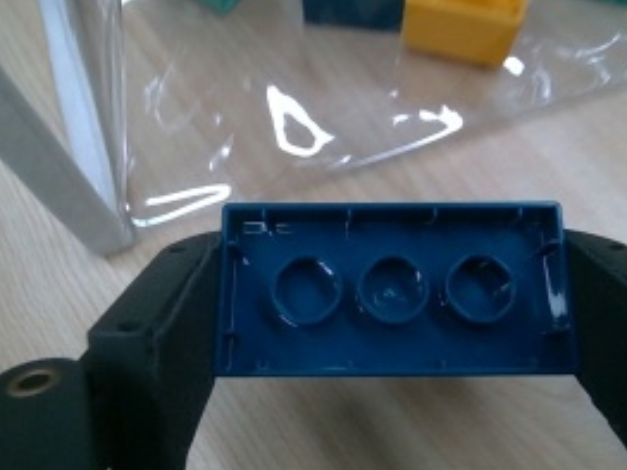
Measure the point at x=530, y=106 to the point at x=253, y=380, straight line. Report lengths in centimetres. -> 11 cm.
Calculate the distance from the point at x=334, y=366 to the point at x=435, y=199. Report lengths in centimetres. -> 8 cm.
The point at x=284, y=239 or the point at x=253, y=380, farther from camera? -> The point at x=253, y=380.
Find the depth of the point at x=435, y=199. Report lengths in centimetres. -> 14 cm.
Of the two, the point at x=334, y=366 and the point at x=530, y=106, which one is farther back? -> The point at x=530, y=106.
Estimate the distance between the camera and the point at x=365, y=177. Report lengths in centimetres. -> 15 cm.
how far between the point at x=370, y=87 and the point at x=365, y=177
Report lengths in centimetres. -> 3 cm.
